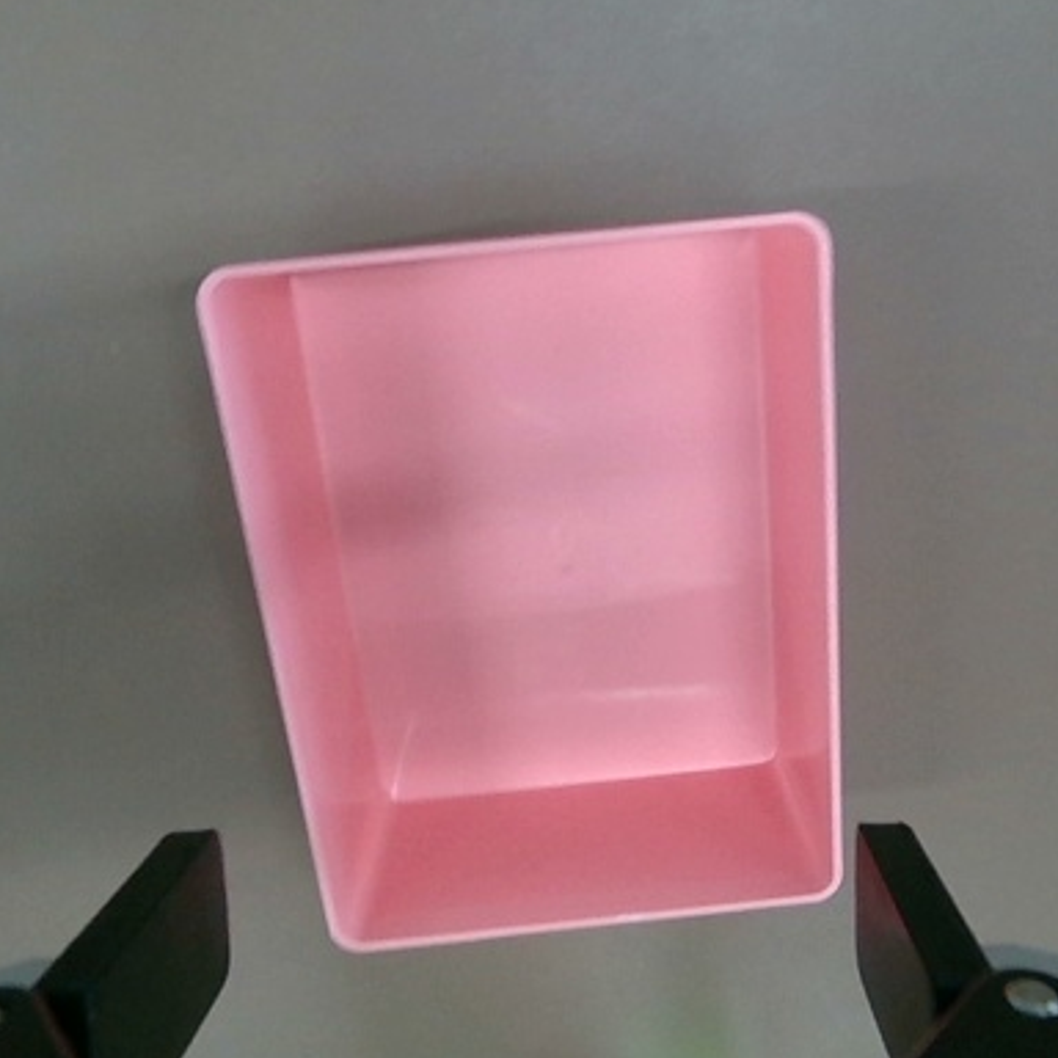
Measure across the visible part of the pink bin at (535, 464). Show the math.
True size ≈ 24.4 cm
Edge pixels: (261, 612), (834, 551)
Size in pixels = √((834 − 261)² + (612 − 551)²) = 576 px
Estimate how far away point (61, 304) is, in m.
0.492
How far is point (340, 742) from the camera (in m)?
0.519
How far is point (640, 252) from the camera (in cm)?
49.7
